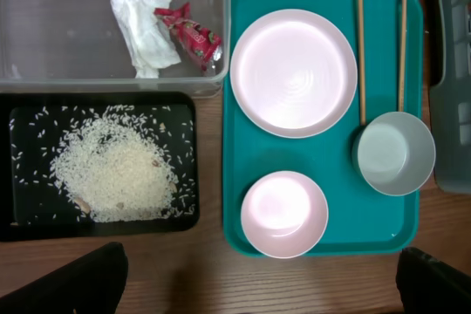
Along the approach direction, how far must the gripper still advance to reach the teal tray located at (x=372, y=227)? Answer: 28.4 centimeters
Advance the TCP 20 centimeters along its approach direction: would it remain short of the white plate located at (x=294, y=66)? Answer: yep
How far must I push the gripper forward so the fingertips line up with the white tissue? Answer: 32.9 centimeters
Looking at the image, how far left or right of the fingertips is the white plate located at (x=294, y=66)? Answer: 4.5 centimeters to the right
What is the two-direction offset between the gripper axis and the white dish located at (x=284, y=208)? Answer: 3.1 centimeters to the right, then 17.8 centimeters down
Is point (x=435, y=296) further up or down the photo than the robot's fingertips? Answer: down
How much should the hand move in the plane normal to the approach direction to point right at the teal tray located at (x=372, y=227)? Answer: 17.2 centimeters to the right, then 22.3 centimeters down
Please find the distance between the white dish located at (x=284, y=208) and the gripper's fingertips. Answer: 32.6 centimeters
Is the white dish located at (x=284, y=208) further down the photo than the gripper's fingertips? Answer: nope
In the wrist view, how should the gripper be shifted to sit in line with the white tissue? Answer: 14.8 centimeters to the left, then 3.3 centimeters up
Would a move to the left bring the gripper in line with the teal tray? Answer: nope
